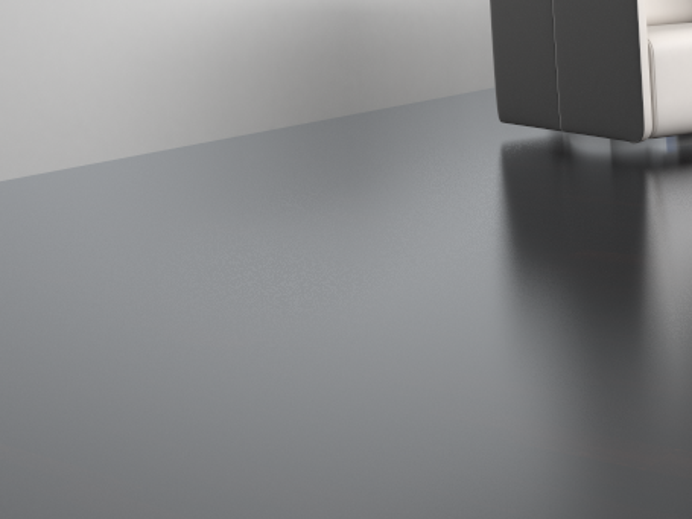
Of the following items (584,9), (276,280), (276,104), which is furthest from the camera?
(276,104)

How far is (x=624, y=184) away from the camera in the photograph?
3651mm

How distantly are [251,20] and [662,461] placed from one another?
12.7ft

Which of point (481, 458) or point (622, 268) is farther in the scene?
point (622, 268)

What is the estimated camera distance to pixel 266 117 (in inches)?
215

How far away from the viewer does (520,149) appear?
4436 millimetres

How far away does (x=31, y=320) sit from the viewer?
8.73 ft

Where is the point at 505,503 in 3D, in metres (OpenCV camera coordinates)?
(0.19, 0.28, 1.64)

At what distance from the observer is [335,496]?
170 centimetres

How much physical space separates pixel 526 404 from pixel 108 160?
124 inches

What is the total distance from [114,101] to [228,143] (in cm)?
49

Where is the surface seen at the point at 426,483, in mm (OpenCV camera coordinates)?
(100, 267, 1718)

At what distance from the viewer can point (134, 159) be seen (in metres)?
4.87

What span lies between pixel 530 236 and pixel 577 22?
1.39 meters

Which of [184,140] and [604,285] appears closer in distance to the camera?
[604,285]

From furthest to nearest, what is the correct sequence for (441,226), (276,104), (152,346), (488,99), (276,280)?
(488,99)
(276,104)
(441,226)
(276,280)
(152,346)

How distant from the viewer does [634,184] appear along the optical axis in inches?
143

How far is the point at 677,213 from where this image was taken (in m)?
3.21

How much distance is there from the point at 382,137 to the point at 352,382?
293 centimetres

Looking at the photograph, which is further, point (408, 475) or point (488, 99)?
point (488, 99)

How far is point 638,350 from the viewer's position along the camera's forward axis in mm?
2176

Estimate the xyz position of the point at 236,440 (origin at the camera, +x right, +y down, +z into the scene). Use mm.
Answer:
(-148, 240, 1918)

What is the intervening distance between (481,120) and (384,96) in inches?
31.6
